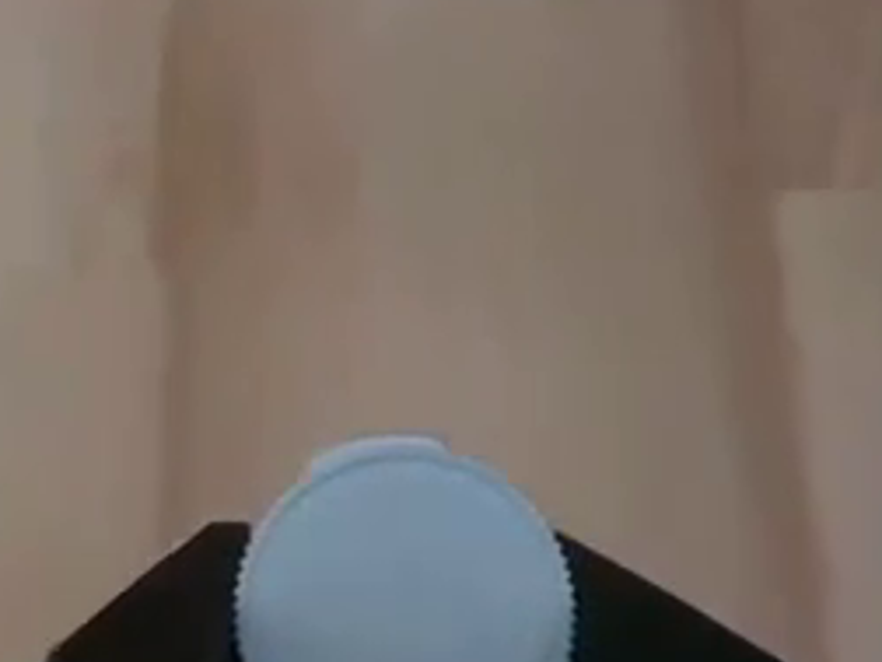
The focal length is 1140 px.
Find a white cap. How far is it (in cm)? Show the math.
Position in the image: (404, 583)
Endpoints: (239, 612), (572, 612)
Apparent size = 572 - 239 = 333 px
Actual size ≈ 2.5 cm
Distance from the camera = focal length × actual size / apparent size = 1140 × 2.5 / 333 = 8.6 cm
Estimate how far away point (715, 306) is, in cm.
24.7
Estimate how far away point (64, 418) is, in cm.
24.7
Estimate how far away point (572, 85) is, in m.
0.263
